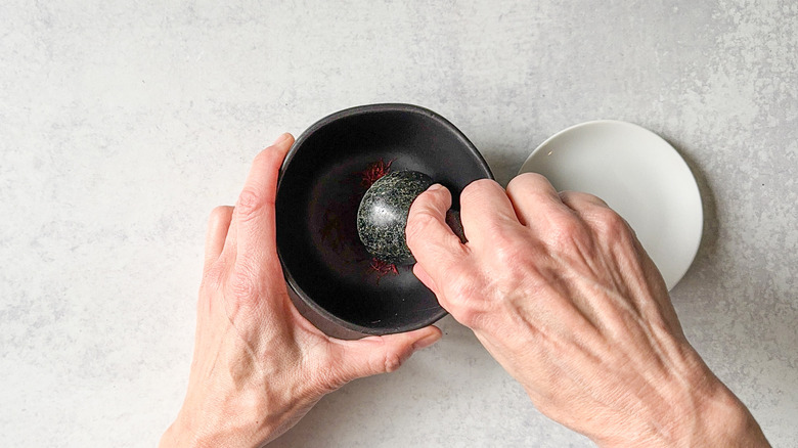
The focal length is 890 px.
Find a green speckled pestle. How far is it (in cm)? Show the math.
Pixel: (394, 215)
Edges: (373, 256), (416, 171)
Size in the image = sqrt((416 - 373)**2 + (256 - 171)**2) = 95 px
Physical size ~ 5.0 cm
Distance = focal length * physical size / size in the image = 890 * 5.0 / 95 = 46.8 cm
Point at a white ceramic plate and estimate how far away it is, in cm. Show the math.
Pixel: (629, 184)
Edges: (562, 131), (699, 239)
Size in the image = sqrt((699 - 562)**2 + (239 - 131)**2) = 174 px
Physical size ~ 9.9 cm
Distance = focal length * physical size / size in the image = 890 * 9.9 / 174 = 50.6 cm
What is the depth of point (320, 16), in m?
0.52
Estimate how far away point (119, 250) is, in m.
0.53
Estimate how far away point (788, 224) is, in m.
0.53
